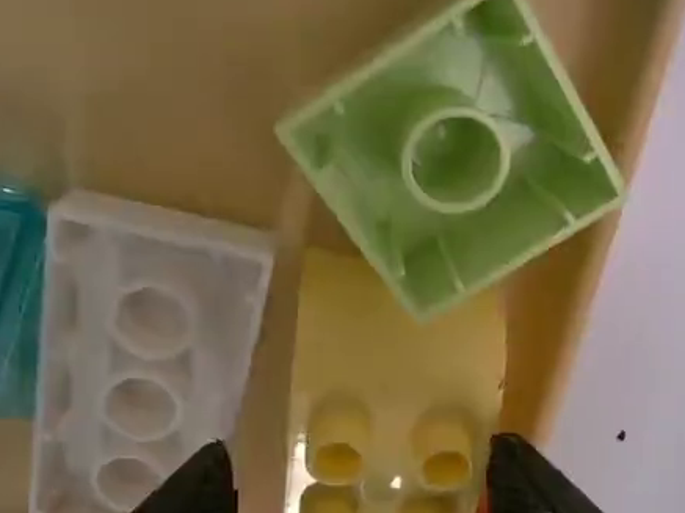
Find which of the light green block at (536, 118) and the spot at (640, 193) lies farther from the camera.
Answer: spot at (640, 193)
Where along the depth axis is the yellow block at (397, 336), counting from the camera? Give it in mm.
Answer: 89
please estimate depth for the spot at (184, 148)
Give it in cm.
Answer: 9.7
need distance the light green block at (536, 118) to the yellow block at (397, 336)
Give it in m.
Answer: 0.036
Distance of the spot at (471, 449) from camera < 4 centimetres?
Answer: No
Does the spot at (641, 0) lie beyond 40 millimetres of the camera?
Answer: Yes
